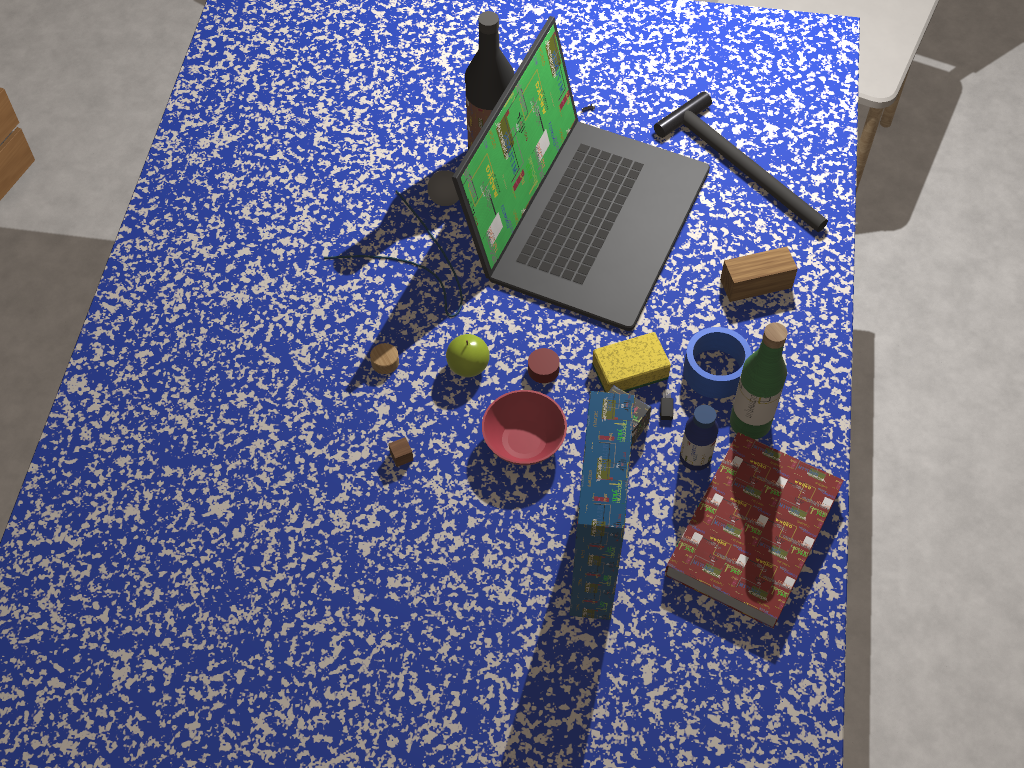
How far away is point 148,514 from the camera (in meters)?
1.921

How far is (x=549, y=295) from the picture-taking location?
6.900 feet

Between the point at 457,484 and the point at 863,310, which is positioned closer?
the point at 457,484

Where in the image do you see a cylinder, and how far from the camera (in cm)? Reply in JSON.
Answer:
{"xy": [543, 365], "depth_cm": 202.2}

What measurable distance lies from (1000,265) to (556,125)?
1.453m

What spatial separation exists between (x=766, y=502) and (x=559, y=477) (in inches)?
11.40

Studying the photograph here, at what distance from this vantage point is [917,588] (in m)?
2.772

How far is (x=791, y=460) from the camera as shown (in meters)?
1.925

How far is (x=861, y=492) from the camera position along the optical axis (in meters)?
2.887

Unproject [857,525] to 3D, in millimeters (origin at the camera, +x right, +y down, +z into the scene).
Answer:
(713, 292, 2847)

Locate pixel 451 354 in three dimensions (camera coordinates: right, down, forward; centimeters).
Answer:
(-8.8, -4.3, 200.3)

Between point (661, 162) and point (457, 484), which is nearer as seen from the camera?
point (457, 484)

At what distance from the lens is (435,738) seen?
5.749 feet

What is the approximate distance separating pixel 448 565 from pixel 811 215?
2.660ft

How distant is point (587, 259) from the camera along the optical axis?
213.8 centimetres

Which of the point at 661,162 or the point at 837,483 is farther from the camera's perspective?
the point at 661,162

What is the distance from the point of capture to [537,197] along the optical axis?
2.205 m

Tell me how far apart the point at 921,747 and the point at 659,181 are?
1.205 m
